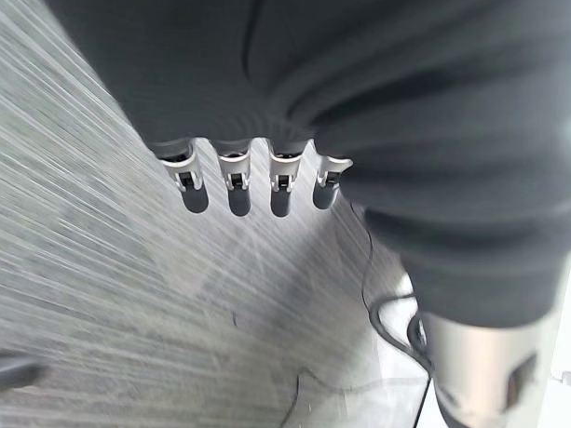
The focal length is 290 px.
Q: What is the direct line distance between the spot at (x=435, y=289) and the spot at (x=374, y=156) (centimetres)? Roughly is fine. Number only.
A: 4
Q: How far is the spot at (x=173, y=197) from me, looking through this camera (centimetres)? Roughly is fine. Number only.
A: 65
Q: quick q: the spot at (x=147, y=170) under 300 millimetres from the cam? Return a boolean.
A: false
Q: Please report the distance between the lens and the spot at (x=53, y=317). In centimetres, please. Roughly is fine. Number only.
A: 54
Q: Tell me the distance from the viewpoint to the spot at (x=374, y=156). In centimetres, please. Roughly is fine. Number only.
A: 6
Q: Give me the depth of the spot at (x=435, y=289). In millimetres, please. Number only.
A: 71
